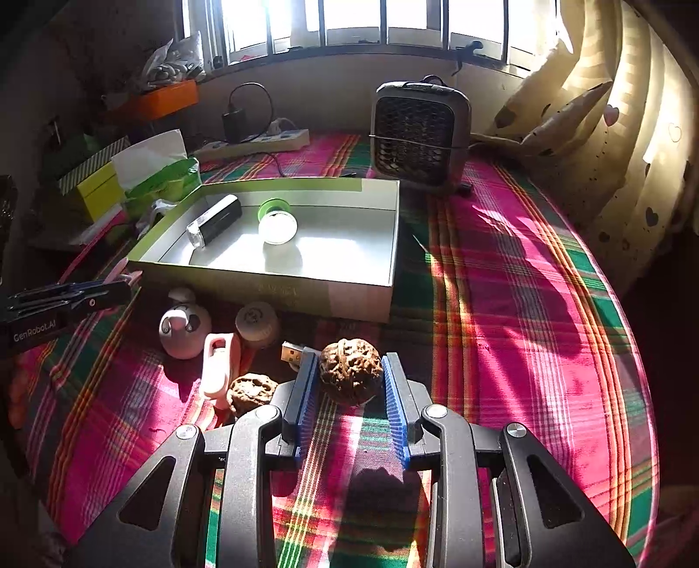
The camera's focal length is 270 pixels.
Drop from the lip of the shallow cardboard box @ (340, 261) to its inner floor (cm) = 3.5
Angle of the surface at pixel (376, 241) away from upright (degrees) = 89
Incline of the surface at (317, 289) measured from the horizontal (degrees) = 90
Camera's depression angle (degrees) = 46
